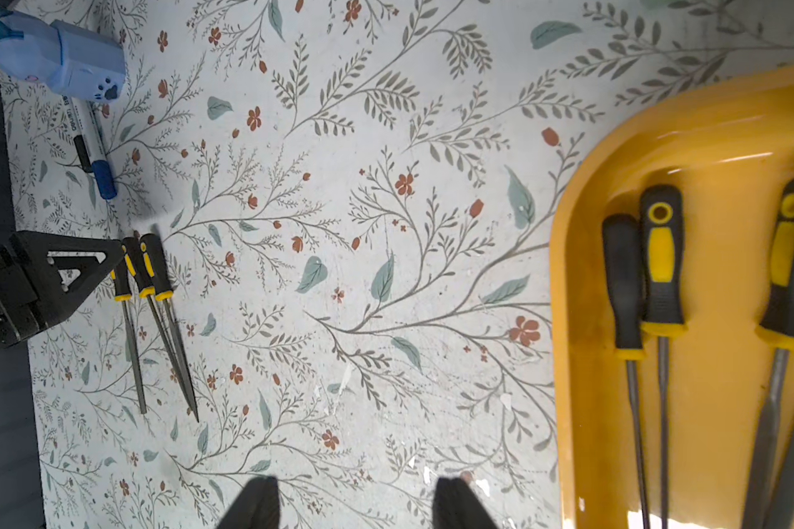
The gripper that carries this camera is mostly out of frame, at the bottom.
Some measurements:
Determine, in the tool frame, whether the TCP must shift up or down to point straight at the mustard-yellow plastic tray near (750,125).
up
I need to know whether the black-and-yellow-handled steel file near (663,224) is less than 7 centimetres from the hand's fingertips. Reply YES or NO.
NO
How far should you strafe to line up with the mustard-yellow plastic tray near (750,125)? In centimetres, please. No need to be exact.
15 centimetres right
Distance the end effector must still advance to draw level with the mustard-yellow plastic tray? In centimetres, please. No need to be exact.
10 centimetres
